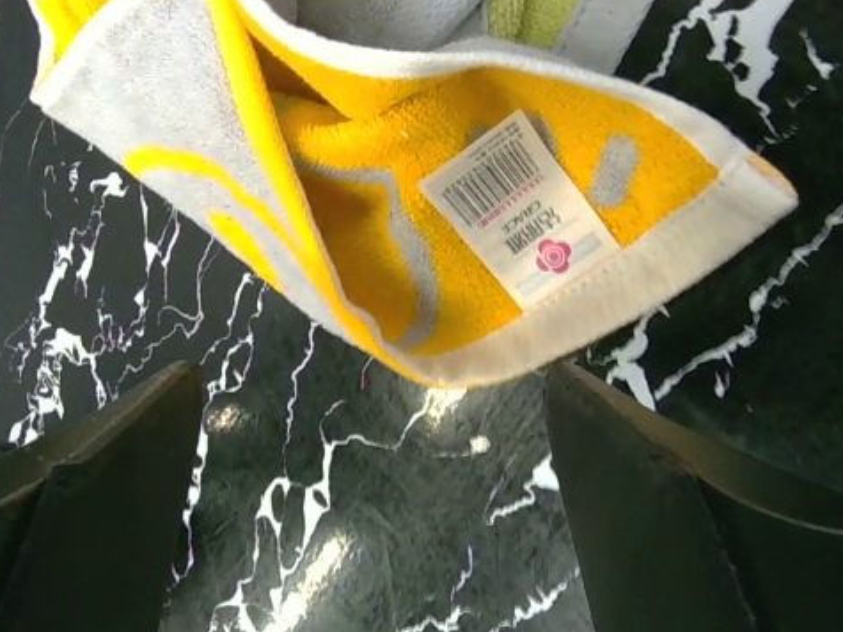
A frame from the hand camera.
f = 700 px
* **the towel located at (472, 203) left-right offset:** 2.5 centimetres to the right
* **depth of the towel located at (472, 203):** 17.4 centimetres
